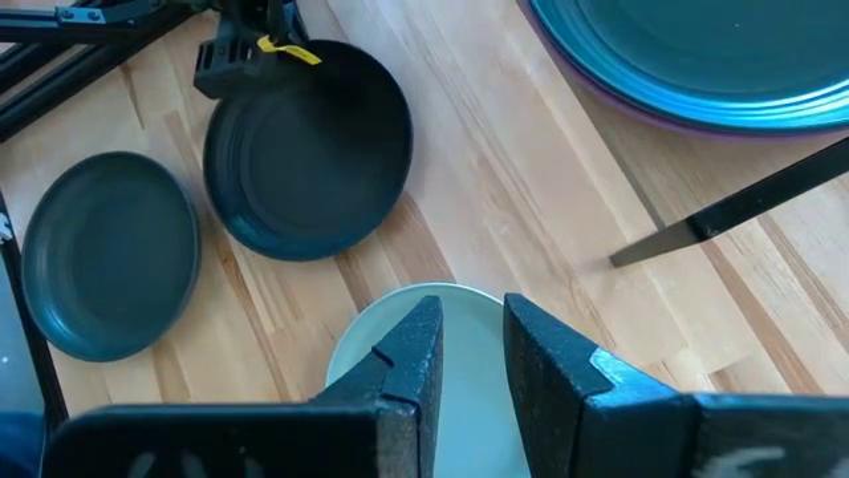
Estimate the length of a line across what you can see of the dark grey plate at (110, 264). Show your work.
True size ≈ 19.7 cm
Edge pixels: (110, 153), (110, 359)
Size in pixels = 359 - 153 = 206 px
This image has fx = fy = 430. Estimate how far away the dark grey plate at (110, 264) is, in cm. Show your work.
Distance from the camera = focal length × true size / size in pixels = 430 × 19.7 / 206 = 41.1 cm
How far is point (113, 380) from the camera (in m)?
0.415
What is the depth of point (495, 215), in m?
0.358
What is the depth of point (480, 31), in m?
0.377
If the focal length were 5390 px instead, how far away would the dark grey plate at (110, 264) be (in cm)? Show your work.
Distance from the camera = focal length × true size / size in pixels = 5390 × 19.7 / 206 = 515.5 cm
